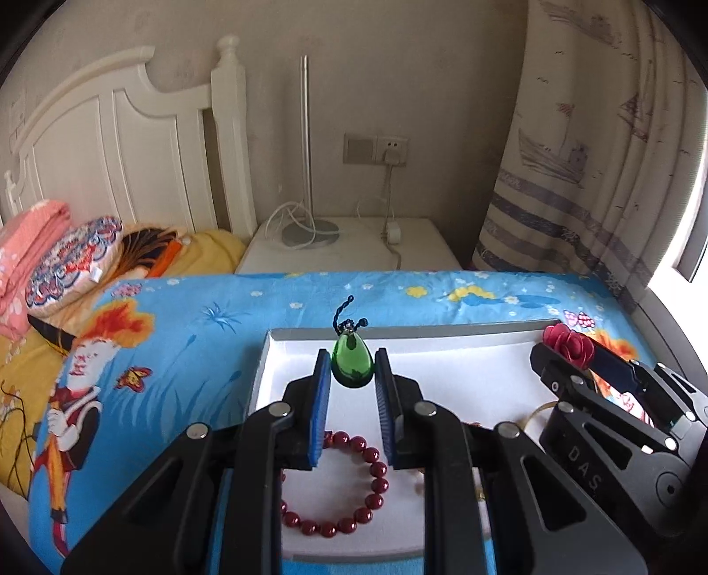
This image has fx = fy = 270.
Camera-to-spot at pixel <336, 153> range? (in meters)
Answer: ~0.684 m
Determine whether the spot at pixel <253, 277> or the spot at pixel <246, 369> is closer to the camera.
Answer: the spot at pixel <246, 369>
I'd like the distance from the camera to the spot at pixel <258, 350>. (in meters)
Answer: ~0.232 m
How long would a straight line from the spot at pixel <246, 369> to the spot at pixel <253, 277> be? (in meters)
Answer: ~0.132 m
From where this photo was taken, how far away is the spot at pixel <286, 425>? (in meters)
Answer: ~0.072 m
